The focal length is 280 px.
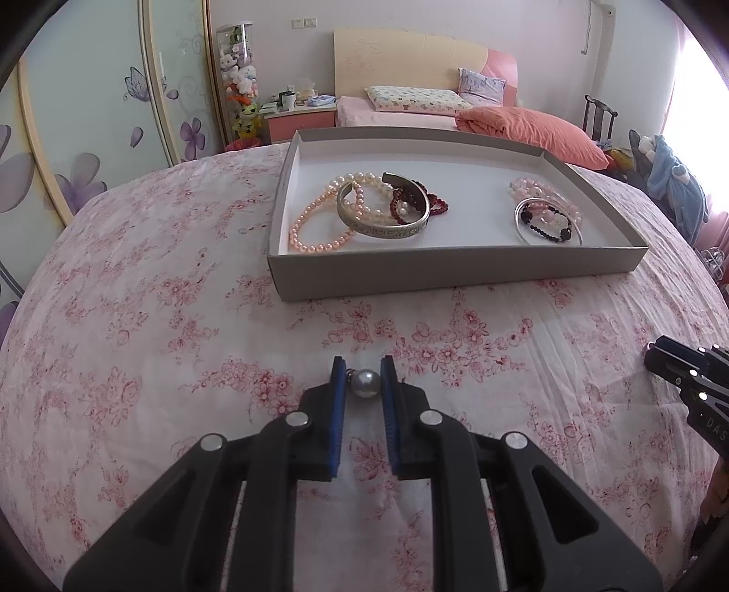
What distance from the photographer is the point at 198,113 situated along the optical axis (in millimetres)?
1246

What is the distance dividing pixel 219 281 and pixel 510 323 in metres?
0.18

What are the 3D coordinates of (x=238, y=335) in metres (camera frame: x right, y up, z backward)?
(-0.067, -0.021, -0.140)

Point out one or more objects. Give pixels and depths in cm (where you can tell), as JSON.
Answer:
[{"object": "grey tray", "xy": [451, 274], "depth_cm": 15.1}, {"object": "pink pearl necklace", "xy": [314, 227]}, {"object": "silver bangle", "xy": [385, 222]}, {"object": "grey pearl pendant", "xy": [365, 383], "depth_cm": 11.5}]

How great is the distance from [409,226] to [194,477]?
0.17m

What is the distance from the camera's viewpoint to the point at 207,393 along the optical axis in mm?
118

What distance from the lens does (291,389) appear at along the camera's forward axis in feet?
0.40

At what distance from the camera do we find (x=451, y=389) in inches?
4.89

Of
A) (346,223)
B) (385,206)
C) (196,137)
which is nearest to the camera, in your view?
(346,223)

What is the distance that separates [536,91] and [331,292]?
2.89m

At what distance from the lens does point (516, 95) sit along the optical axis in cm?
170.5

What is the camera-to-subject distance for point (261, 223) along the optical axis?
8.00 inches

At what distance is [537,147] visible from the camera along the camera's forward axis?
0.28 meters

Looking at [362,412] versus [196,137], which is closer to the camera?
[362,412]

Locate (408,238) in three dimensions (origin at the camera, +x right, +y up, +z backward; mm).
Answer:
(31, 40, -189)

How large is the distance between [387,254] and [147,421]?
0.15 m

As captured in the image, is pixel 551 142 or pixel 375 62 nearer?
pixel 551 142

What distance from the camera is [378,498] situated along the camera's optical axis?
3.63 inches
